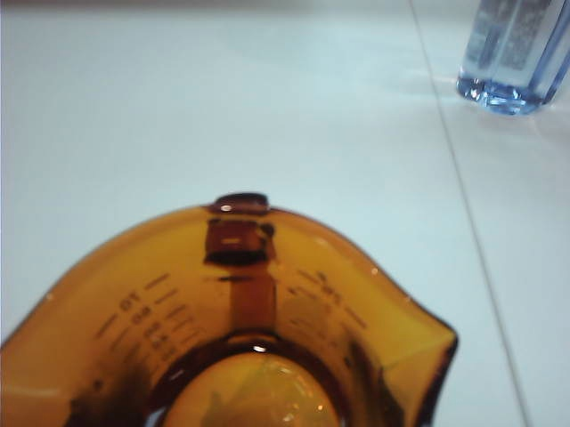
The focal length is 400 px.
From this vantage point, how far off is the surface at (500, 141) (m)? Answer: 0.24 metres
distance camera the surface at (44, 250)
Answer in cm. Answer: 19 centimetres
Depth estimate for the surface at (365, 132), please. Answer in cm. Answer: 25 centimetres
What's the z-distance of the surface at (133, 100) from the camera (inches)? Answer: 11 inches
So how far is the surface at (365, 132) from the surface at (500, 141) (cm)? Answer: 8 centimetres
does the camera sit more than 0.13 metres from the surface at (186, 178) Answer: yes
